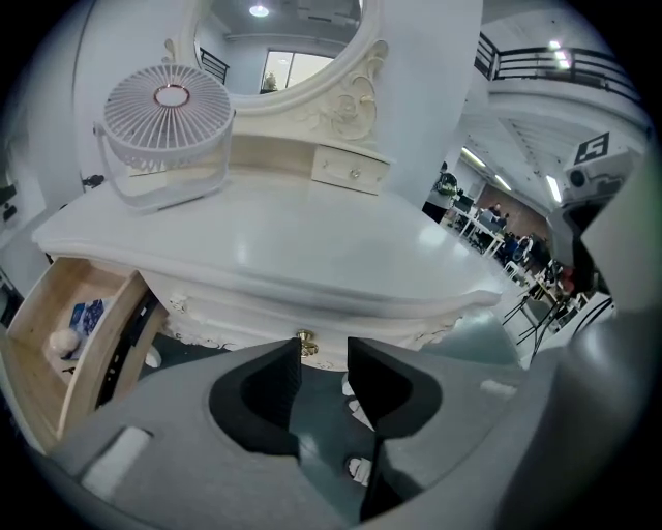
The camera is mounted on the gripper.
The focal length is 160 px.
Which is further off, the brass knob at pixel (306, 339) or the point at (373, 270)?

brass knob at pixel (306, 339)

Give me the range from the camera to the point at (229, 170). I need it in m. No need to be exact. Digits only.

0.30

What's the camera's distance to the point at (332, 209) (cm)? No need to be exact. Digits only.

22

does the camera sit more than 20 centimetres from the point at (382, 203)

Yes.

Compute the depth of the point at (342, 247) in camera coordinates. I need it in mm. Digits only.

151

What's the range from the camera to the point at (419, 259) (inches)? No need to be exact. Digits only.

7

